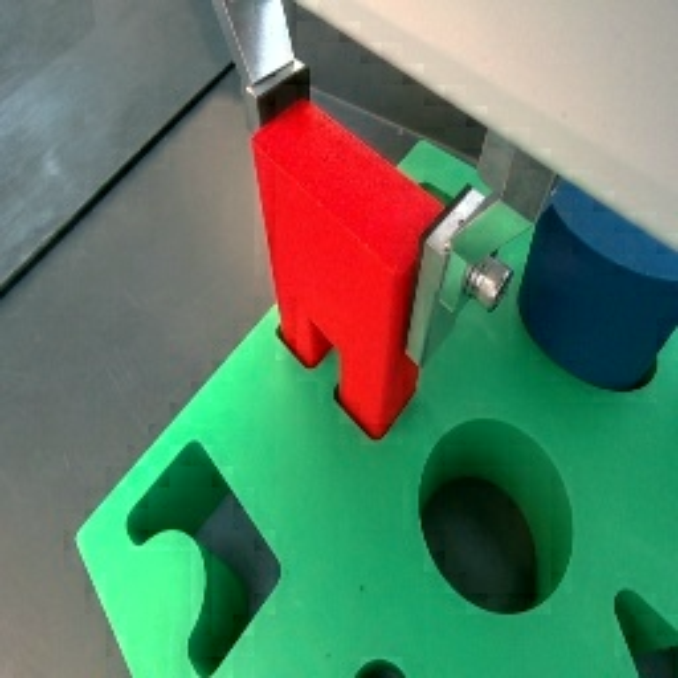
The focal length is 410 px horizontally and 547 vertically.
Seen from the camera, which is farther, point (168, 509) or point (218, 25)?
point (218, 25)

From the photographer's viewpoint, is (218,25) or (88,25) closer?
(88,25)

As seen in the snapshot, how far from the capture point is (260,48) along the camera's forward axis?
0.133 meters

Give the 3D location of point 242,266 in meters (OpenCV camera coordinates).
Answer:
(-0.062, -0.038, 0.287)

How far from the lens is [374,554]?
0.146 meters

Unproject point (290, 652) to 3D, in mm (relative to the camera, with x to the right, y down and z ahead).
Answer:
(-14, 78, 136)

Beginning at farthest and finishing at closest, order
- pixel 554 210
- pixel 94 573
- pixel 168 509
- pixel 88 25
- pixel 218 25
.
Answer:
pixel 218 25
pixel 88 25
pixel 168 509
pixel 94 573
pixel 554 210

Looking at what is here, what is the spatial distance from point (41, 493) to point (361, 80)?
1.030ft

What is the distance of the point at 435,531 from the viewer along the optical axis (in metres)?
0.191

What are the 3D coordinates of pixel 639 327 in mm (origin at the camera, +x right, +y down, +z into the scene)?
(104, -3, 137)

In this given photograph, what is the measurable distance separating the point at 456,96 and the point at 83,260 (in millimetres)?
323

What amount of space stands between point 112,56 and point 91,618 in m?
0.333

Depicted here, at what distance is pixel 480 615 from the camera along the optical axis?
13.4 cm

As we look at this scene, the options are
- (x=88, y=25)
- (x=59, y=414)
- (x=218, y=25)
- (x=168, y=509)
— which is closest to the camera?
(x=168, y=509)

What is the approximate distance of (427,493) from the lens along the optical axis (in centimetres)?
18.1

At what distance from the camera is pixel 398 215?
0.119 m

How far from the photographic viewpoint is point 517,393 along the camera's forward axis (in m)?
0.164

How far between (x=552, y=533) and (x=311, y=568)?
0.310 feet

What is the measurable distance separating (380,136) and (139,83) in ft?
0.717

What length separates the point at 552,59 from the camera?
6.1 cm

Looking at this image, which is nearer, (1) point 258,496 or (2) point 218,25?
(1) point 258,496

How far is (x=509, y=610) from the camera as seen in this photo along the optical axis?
0.174m
